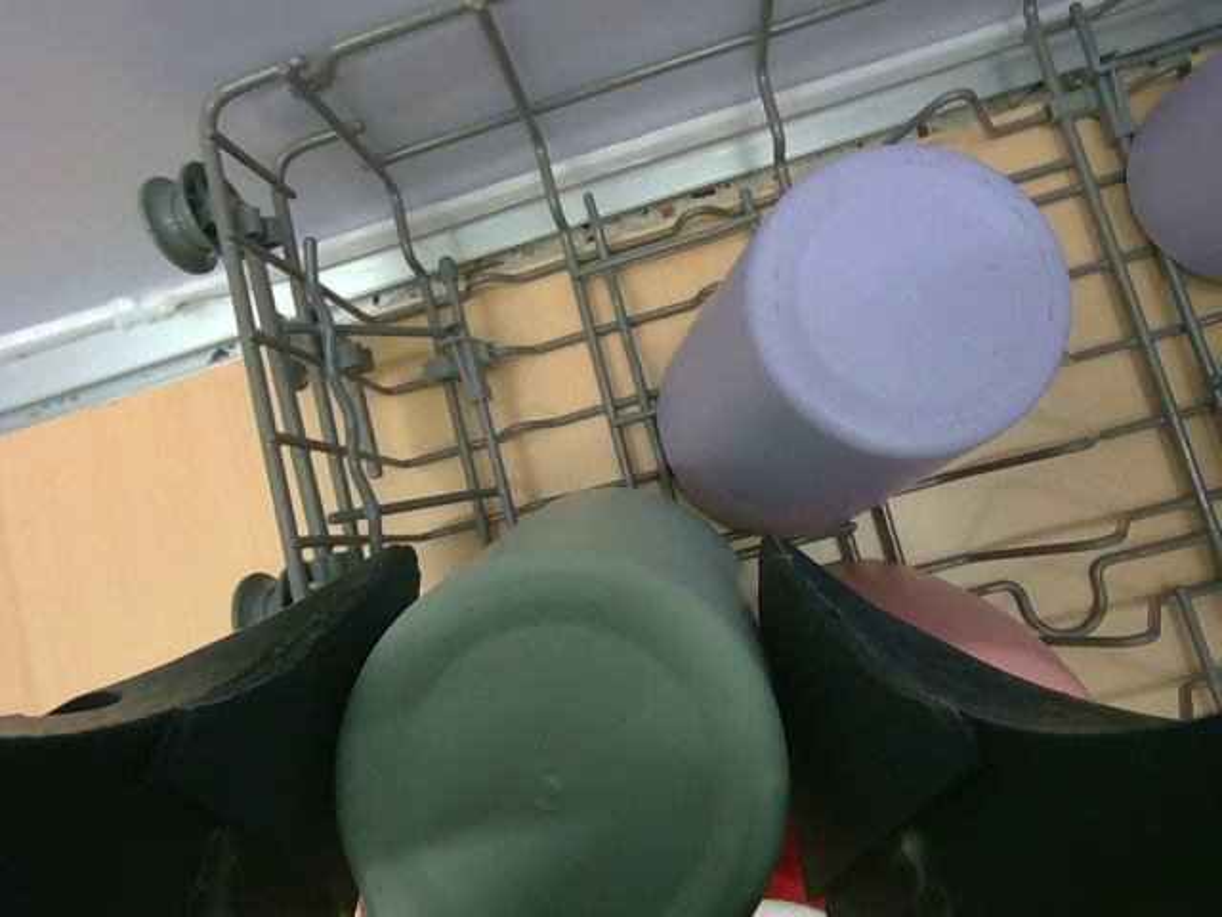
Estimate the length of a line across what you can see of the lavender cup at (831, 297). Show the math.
Real size ≈ 5.9 cm
Opposite edges: (777, 202), (932, 473)
Size in the image = √((932 − 777)² + (473 − 202)²) = 312 px
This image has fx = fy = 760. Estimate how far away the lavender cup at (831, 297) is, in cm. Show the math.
Distance from the camera = focal length × real size / size in the image = 760 × 5.9 / 312 = 14.4 cm
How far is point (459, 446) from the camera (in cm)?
28.4
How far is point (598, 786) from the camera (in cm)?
8.8
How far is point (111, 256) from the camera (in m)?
0.275
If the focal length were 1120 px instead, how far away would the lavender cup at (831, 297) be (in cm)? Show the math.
Distance from the camera = focal length × real size / size in the image = 1120 × 5.9 / 312 = 21.2 cm
